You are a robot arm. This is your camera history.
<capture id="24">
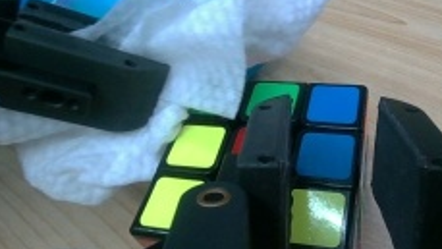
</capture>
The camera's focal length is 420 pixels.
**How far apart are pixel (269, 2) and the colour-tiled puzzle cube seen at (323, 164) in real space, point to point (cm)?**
6.0 centimetres.

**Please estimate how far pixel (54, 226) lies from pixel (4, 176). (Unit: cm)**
4.7 centimetres.

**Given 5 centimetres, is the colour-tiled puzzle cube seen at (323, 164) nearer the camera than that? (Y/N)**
N.

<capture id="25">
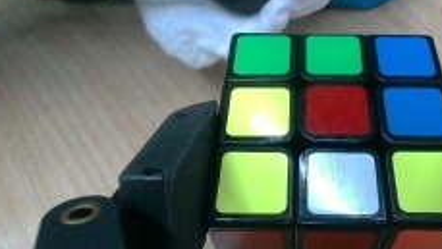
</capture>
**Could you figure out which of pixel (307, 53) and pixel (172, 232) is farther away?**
Pixel (307, 53).

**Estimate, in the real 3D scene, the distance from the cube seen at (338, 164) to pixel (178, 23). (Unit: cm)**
8.7 centimetres.

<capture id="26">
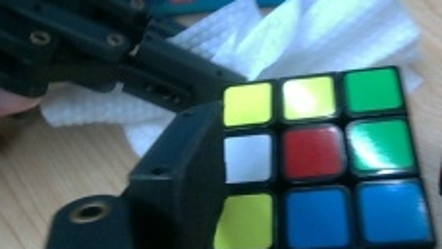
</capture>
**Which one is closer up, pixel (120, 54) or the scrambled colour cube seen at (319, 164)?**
The scrambled colour cube seen at (319, 164).

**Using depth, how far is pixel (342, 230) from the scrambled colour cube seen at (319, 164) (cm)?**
1.6 centimetres.

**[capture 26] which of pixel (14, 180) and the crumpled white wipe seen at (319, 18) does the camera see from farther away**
Pixel (14, 180).

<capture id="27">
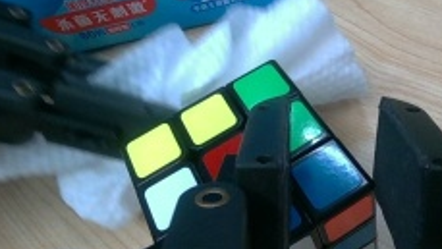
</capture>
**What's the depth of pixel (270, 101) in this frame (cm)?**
9.9 centimetres.

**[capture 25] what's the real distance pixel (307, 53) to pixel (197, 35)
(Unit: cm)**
6.0 centimetres.

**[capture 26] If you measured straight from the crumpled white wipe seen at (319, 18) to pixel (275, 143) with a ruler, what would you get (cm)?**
7.7 centimetres.

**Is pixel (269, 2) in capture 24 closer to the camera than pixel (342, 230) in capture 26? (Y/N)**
N.

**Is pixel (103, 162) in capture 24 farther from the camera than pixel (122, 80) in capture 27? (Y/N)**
N.

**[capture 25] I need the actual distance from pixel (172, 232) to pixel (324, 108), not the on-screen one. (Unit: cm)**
3.8 centimetres.

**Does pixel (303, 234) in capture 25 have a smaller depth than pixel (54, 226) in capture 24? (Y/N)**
Y.

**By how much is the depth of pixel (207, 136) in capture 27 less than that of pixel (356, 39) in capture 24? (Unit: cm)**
11.5 centimetres.

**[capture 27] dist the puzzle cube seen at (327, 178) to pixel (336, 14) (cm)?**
15.1 centimetres.

